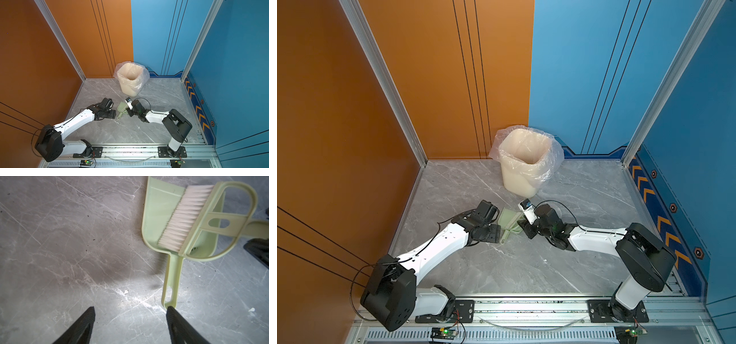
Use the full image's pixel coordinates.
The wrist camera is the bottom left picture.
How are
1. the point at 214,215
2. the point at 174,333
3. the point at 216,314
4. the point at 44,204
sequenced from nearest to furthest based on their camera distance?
1. the point at 174,333
2. the point at 214,215
3. the point at 44,204
4. the point at 216,314

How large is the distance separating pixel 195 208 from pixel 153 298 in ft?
0.508

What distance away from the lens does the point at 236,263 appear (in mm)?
176

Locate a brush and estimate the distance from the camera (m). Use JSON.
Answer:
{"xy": [185, 215], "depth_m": 0.153}

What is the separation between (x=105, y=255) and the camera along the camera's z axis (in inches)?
6.31

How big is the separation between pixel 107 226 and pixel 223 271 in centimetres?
22.6

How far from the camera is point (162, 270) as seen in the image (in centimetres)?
16.8

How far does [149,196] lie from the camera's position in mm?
160

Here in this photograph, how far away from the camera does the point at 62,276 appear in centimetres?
15.8

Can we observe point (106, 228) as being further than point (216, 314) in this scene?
No

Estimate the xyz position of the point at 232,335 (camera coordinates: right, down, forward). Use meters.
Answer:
(0.197, 0.141, 0.184)

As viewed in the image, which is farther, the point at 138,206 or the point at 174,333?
the point at 138,206

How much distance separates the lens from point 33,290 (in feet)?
0.512

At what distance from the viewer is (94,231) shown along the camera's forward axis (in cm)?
15.7

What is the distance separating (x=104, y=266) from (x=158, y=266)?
94mm

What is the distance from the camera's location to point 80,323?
7.2 centimetres

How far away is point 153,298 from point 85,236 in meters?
0.154

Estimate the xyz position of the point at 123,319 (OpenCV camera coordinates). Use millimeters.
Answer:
(-14, 102, 168)
